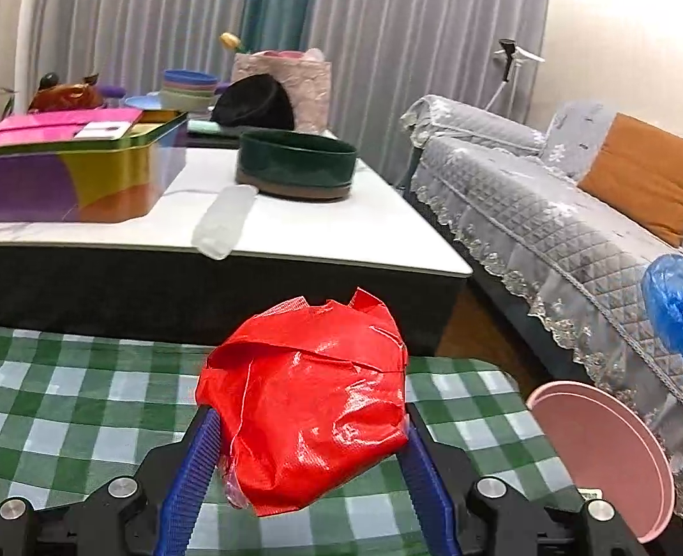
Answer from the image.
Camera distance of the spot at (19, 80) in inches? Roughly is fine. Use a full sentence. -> The camera is separated from the spot at (19, 80) by 48 inches.
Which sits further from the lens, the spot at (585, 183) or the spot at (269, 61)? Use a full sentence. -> Of the spot at (269, 61) and the spot at (585, 183), the more distant from the viewpoint is the spot at (585, 183).
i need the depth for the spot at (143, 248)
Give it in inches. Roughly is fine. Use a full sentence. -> The camera depth at the spot at (143, 248) is 11 inches.
